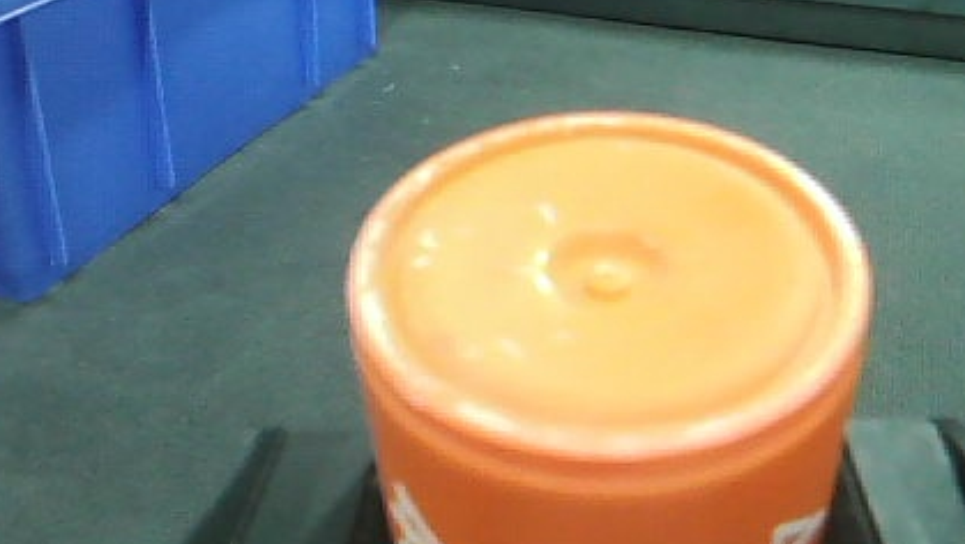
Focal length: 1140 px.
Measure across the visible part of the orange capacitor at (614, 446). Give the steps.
Actual size ≈ 3.8 cm
Edge pixels: (374, 446), (841, 446)
Apparent size = 841 - 374 = 467 px
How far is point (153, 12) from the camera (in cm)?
65.6
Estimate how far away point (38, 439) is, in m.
0.510
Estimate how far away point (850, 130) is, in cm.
85.0
